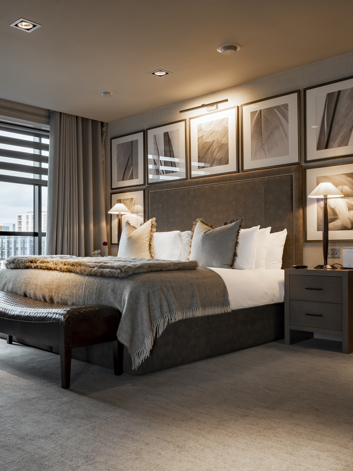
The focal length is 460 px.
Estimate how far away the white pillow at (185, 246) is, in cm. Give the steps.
Edge pixels: (187, 230), (183, 261)
Actual size ≈ 33.6 cm
Apparent size = √((187 − 183)² + (261 − 230)²) = 31 px
Distance from the camera = focal length × actual size / apparent size = 460 × 33.6 / 31 = 498.6 cm
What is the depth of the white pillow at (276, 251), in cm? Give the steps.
Edge pixels: (278, 231), (272, 269)
Actual size ≈ 37.1 cm
Apparent size = √((278 − 272)² + (269 − 231)²) = 38 px
Distance from the camera = focal length × actual size / apparent size = 460 × 37.1 / 38 = 449.1 cm
